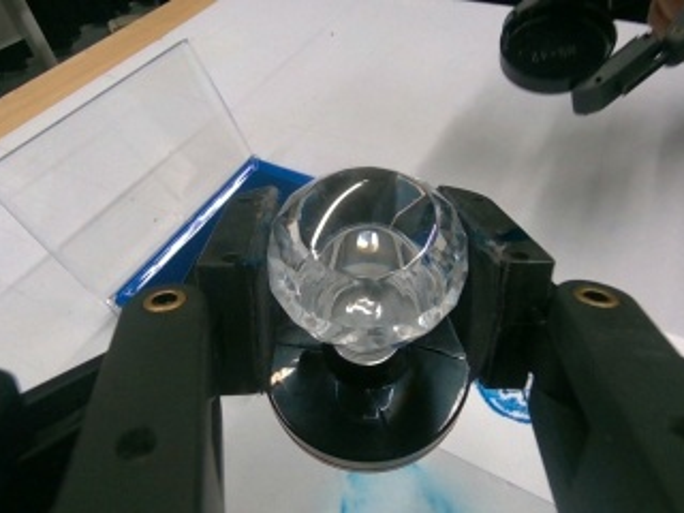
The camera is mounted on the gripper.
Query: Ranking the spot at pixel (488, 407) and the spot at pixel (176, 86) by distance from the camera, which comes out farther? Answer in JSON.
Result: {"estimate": "spot at pixel (176, 86)"}
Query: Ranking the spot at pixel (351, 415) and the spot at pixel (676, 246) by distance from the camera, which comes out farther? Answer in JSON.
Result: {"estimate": "spot at pixel (676, 246)"}
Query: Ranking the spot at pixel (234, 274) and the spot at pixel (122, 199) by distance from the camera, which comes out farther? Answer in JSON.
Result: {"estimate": "spot at pixel (122, 199)"}
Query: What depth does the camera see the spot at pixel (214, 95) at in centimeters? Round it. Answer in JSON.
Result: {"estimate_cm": 29}
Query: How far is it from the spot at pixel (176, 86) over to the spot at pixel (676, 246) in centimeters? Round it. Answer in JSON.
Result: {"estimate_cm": 31}
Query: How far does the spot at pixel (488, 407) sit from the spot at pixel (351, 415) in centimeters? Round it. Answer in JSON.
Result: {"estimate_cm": 14}
